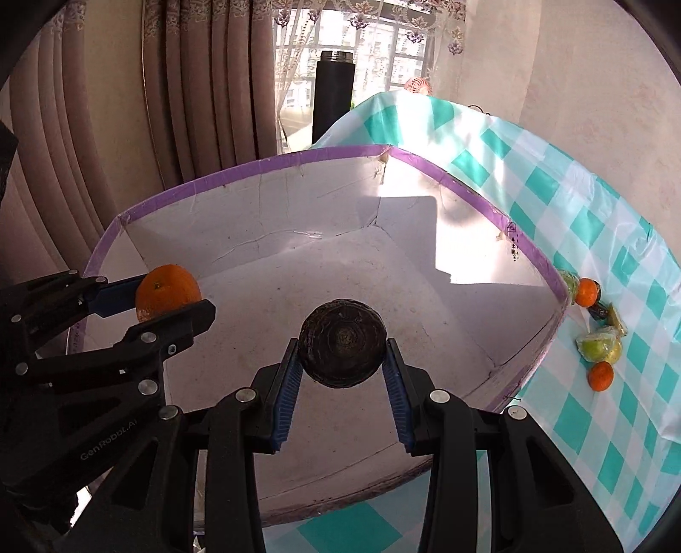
**From the camera, how far is the spot at (510,96) in cm? Format: JSON**
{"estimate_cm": 57}

**Tell me the distance from the viewpoint to the spot at (271,430). Report lengths in cm. Format: JSON**
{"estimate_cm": 7}

**How far into the scene is the spot at (528,165), counting from the camera in cm? Format: JSON**
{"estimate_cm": 35}

**Depth reading at the spot at (378,461) in cm? Format: JSON**
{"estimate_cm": 16}

**Which of the spot at (555,282) and the spot at (231,414) is at the greater distance from the camera? Format: JSON**
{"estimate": "spot at (555,282)"}

